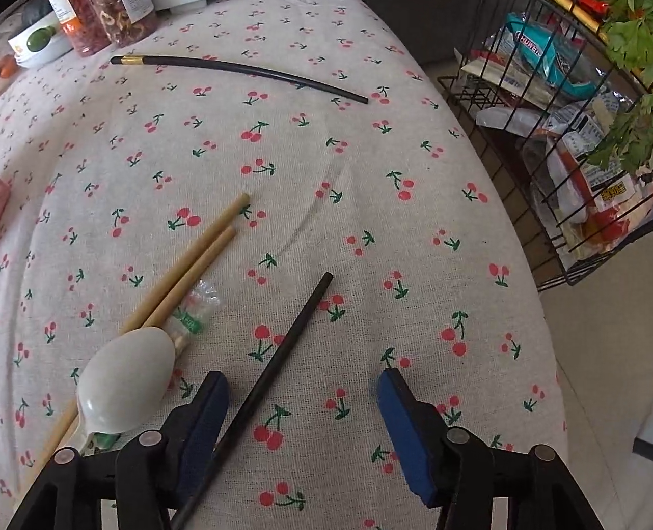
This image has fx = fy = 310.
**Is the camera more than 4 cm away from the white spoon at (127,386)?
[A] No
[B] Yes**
B

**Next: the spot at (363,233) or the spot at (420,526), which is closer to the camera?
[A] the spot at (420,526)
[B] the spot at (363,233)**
A

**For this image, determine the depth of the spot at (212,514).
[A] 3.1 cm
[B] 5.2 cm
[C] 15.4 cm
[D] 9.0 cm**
D

